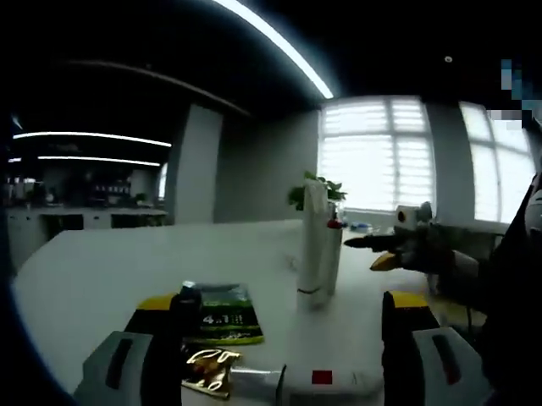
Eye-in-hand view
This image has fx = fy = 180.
Prompt: Kindly provide the distance between the green sachet at x=221, y=315 and the tall white tube at x=314, y=244.
Response: Just about 0.16 meters.

Prompt: between the green sachet at x=221, y=315 and the point at x=334, y=172 which is further from camera
Response: the point at x=334, y=172

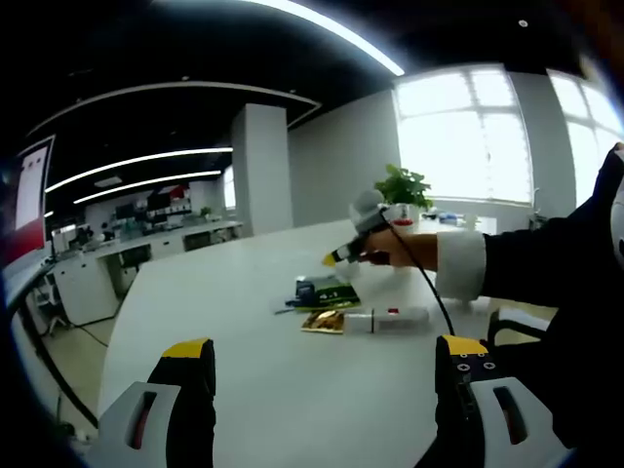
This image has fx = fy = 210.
Prompt: Kindly provide the distance between the point at x=417, y=154 and the green packet at x=324, y=292.
Response: Just about 2.58 meters.

Prompt: between the white tube at x=386, y=320 and the gold sachet at x=322, y=324 which is further from camera
Response: the gold sachet

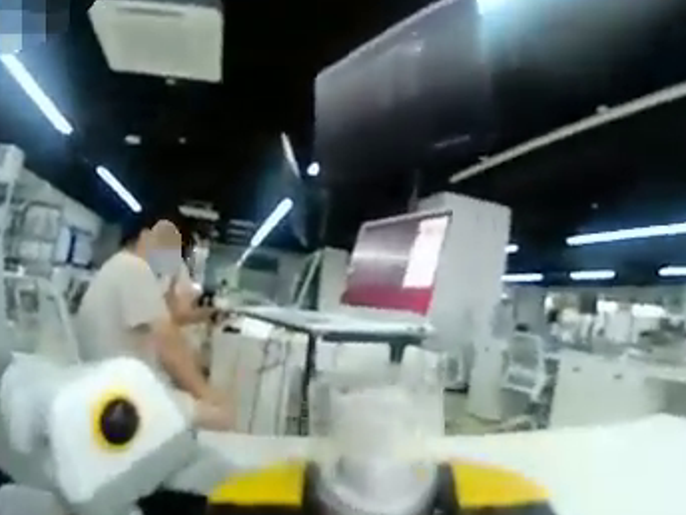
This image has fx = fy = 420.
Prompt: Kindly provide the distance between the point at x=66, y=60 and the tabletop at x=643, y=500.
Response: Just about 4.35 meters.

Prompt: between the tabletop at x=643, y=500 and the point at x=497, y=424 which is further from camera
Response: the point at x=497, y=424

